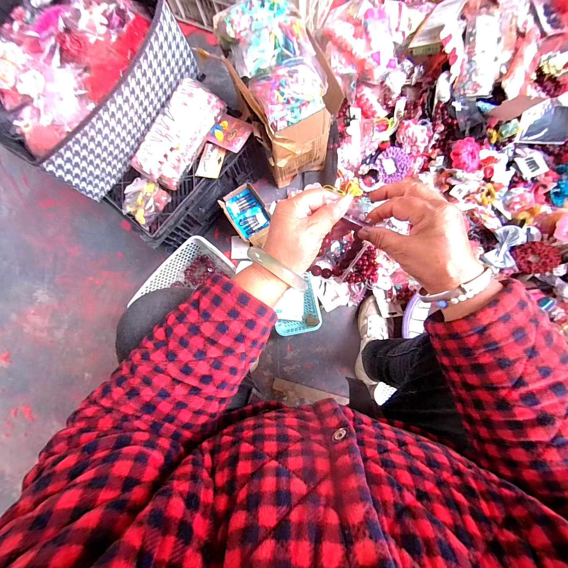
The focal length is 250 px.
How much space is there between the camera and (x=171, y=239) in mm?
649

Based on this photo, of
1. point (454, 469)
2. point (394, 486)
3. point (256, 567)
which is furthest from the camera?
point (454, 469)

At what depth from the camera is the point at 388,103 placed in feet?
2.552

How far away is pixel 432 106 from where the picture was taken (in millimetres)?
723

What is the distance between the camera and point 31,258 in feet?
2.737

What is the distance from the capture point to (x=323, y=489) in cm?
17.1

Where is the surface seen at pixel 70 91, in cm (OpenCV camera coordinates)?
(-38.6, -34.9, 46.1)

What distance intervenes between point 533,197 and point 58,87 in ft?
3.678

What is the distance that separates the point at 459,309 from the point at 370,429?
14.0 centimetres

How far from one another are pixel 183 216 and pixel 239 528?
0.611 meters

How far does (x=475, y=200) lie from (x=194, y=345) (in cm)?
84.8

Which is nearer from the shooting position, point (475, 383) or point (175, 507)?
point (175, 507)

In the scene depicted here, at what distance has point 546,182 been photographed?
69.3 centimetres

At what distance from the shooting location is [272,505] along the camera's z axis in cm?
15.8

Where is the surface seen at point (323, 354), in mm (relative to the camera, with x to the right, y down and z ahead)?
(116, 208, 748)

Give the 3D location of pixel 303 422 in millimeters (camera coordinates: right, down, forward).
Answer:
(19, 132, 242)

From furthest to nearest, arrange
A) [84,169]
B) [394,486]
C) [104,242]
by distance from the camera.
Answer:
[104,242] > [84,169] > [394,486]

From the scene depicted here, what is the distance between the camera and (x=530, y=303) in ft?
0.720

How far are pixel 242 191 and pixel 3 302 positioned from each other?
89.1 cm

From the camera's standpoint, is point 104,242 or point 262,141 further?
point 104,242

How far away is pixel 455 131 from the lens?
2.346 ft

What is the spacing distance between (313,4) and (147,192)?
727 mm

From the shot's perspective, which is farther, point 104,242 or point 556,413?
point 104,242
